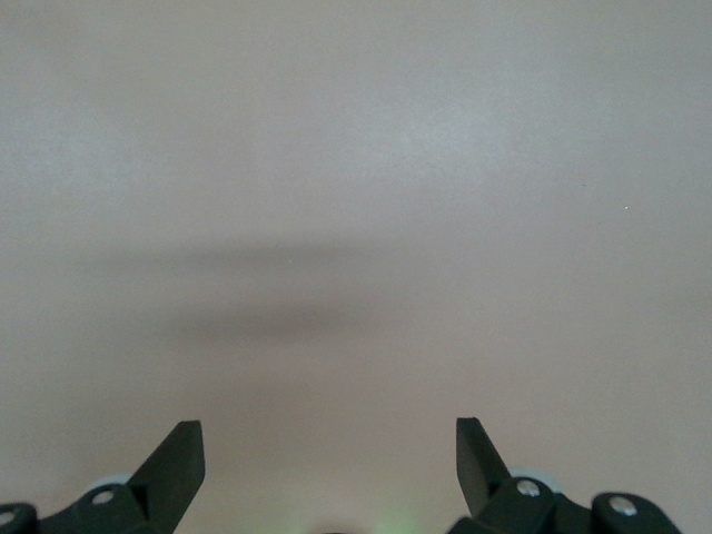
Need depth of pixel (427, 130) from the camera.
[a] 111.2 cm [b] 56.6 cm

b

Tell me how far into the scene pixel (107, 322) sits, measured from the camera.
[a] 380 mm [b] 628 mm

b

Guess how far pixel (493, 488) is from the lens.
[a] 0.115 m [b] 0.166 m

a

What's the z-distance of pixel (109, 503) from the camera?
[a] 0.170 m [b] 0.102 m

b

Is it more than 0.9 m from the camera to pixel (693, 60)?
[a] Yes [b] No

b

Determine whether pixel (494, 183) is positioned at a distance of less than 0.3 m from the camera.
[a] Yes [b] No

b

